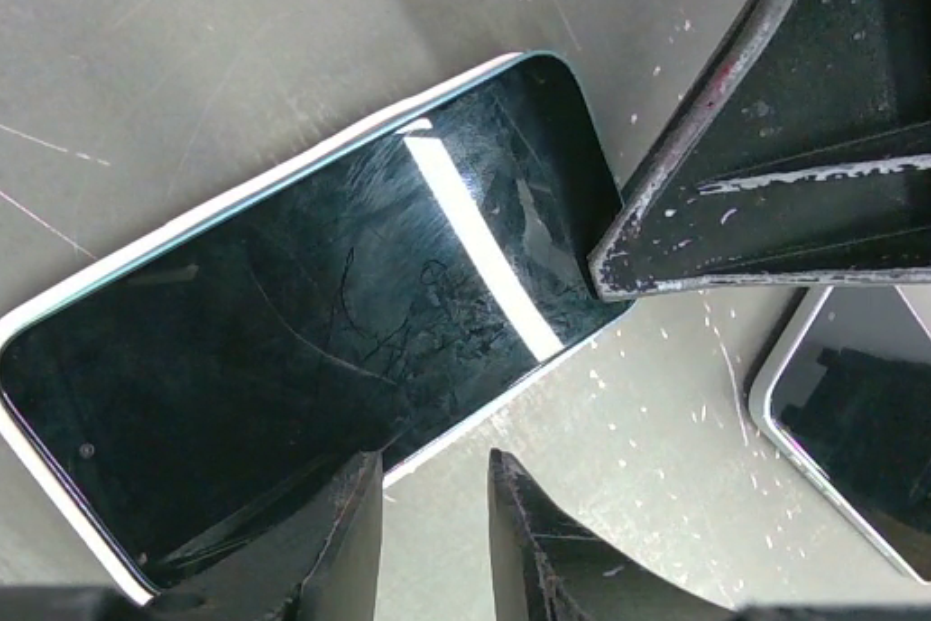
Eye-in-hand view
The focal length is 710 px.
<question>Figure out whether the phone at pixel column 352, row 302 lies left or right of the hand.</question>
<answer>left</answer>
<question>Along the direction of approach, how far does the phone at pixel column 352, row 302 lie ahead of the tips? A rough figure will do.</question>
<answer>approximately 4 centimeters</answer>
